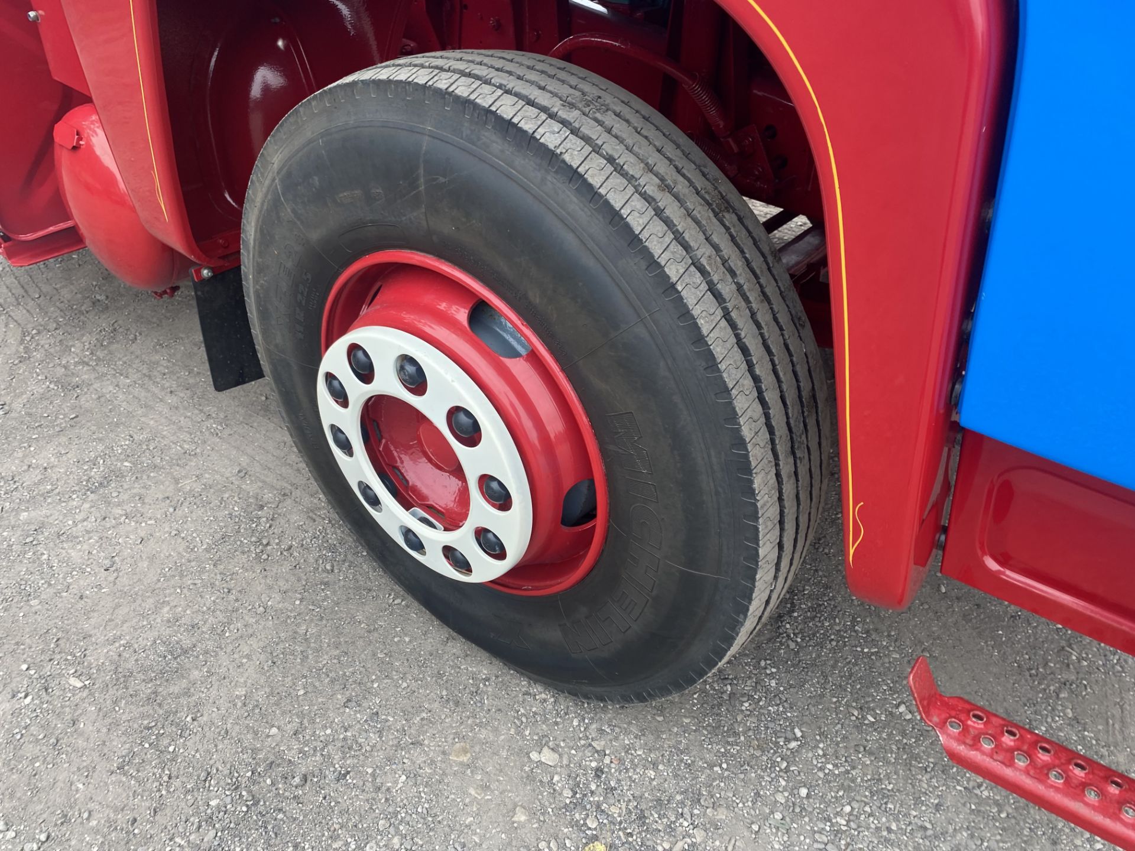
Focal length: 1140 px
Of the black mud flap at (226, 330) and the wheel hub centre at (425, 454), the lower depth value goes to the wheel hub centre.
The real-world length of the wheel hub centre at (425, 454) comes to approximately 0.4 metres.
